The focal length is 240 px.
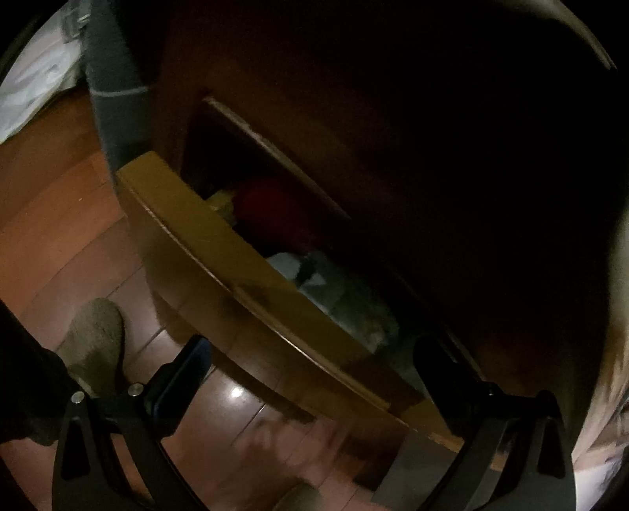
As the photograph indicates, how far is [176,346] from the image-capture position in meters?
0.382

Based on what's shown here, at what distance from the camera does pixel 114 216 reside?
0.395 metres

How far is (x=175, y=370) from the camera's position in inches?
2.91

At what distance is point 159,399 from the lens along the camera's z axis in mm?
59

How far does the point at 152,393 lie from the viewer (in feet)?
0.198

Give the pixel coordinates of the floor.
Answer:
(237, 392)

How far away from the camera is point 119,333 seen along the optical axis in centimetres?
31.8
